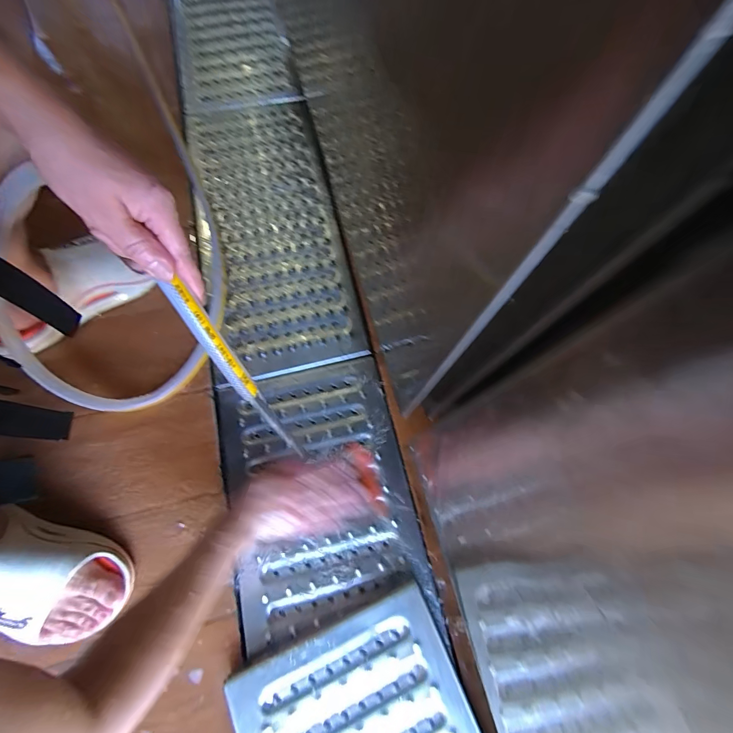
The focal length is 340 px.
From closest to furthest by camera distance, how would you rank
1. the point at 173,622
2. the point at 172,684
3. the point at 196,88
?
1. the point at 173,622
2. the point at 172,684
3. the point at 196,88

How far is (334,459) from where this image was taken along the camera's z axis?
48.4 cm

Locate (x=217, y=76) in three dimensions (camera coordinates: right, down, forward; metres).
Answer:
(-0.307, -0.597, 0.711)

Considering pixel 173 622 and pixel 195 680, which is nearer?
pixel 173 622

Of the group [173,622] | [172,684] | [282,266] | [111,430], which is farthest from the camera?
[282,266]

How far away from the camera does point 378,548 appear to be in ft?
1.528

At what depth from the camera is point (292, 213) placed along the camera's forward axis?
0.627 m

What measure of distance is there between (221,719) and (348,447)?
34.4 centimetres

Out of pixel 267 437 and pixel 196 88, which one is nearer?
pixel 267 437

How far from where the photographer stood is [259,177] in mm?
644

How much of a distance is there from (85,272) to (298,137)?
0.454 metres

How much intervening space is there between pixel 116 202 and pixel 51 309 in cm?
24.2

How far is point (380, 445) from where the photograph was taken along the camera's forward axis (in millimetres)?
509

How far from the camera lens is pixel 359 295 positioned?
22.84 inches

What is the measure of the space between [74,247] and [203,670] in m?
0.589

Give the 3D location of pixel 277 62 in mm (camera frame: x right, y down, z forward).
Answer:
(-189, -641, 728)

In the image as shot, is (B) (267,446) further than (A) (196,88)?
No

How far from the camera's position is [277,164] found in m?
0.656

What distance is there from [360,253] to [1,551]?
60.7 cm

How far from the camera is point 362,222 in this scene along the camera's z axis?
0.613 metres

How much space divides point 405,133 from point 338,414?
61.7 cm

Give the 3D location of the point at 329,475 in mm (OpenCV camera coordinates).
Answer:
(-51, 150, 474)

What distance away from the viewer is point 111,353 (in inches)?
21.13
